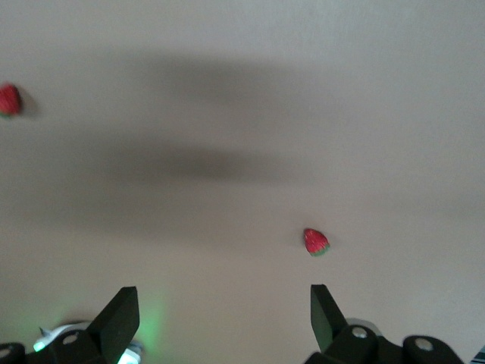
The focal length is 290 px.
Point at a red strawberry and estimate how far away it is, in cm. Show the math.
Position in the image: (317, 244)
Edges: (304, 231), (324, 252)
Apparent size = √((324 − 304)² + (252 − 231)²) = 29 px
True size ≈ 3.8 cm
Distance from the camera = focal length × true size ÷ apparent size = 290 × 3.8 ÷ 29 = 38.0 cm
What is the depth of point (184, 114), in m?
0.336
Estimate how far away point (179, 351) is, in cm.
55.7
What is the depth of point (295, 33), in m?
0.290
